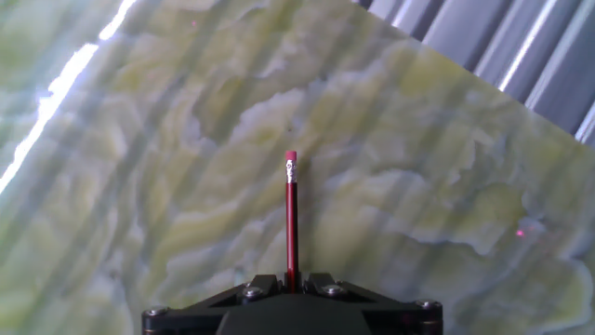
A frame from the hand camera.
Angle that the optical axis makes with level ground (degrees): 89°
